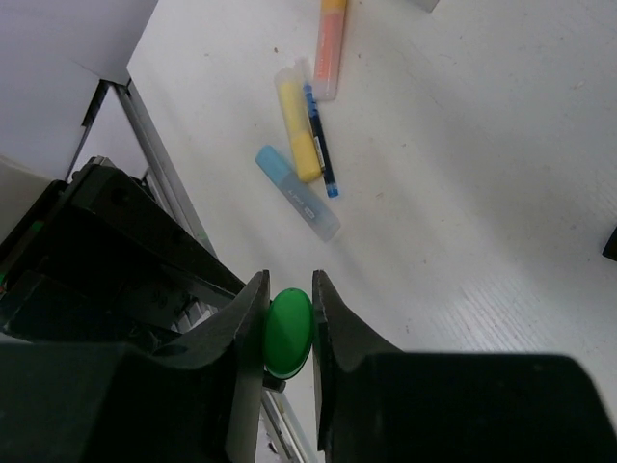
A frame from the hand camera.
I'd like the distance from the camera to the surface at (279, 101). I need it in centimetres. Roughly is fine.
It's about 38 centimetres away.
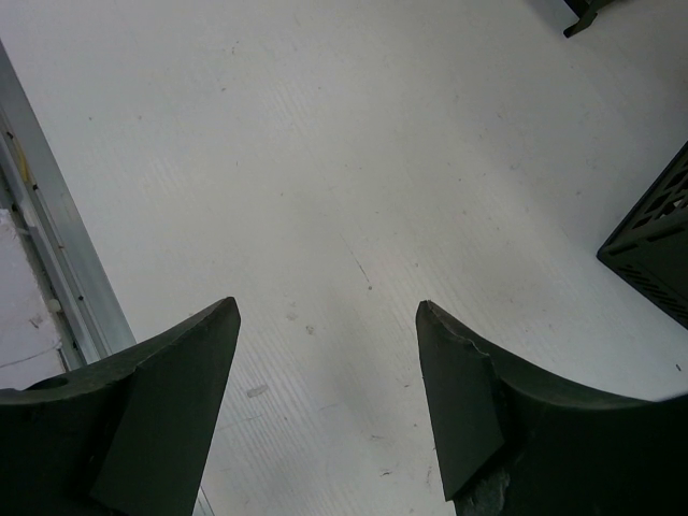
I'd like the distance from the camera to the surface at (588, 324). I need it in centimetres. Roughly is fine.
It's about 27 centimetres away.
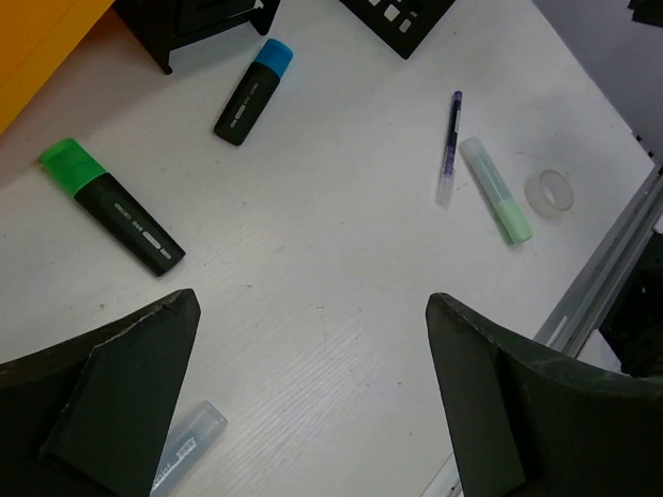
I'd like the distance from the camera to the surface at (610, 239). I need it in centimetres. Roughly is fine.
It's about 50 centimetres away.
